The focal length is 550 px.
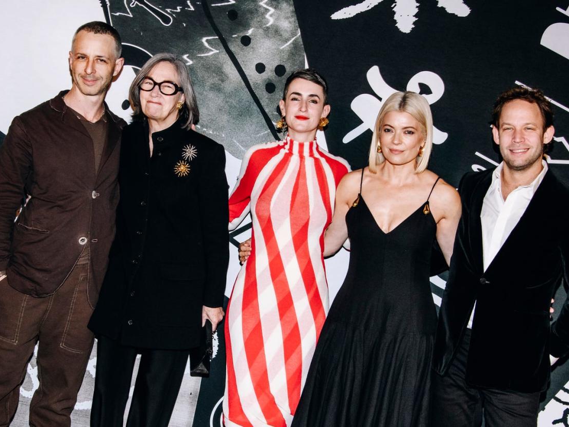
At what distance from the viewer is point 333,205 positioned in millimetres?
2928

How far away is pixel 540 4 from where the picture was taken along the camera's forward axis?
10.6 ft

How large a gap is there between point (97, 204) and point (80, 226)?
128mm

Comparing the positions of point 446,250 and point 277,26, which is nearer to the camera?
point 446,250

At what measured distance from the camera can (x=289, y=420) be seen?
277cm

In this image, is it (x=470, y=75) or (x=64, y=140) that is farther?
(x=470, y=75)

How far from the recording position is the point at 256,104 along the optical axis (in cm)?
341

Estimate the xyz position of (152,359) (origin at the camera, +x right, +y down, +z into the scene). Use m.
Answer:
(-0.61, 0.67, 2.57)

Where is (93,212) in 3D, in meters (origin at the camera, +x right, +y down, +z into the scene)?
(-0.92, 0.00, 2.68)

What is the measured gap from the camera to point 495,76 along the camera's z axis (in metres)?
3.24

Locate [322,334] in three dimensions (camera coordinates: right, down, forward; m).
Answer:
(0.19, 0.60, 2.71)

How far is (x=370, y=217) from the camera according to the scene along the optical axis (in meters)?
2.67

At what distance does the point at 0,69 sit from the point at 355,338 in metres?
2.68

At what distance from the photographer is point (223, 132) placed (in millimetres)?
3421

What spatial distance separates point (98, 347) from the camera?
266 cm

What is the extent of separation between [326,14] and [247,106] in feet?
2.43

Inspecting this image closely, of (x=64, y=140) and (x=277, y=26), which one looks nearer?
(x=64, y=140)

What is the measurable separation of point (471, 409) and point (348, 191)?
1.19m

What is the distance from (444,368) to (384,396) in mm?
302

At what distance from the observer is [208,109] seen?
3.42 metres

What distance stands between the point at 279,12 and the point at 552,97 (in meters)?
1.70
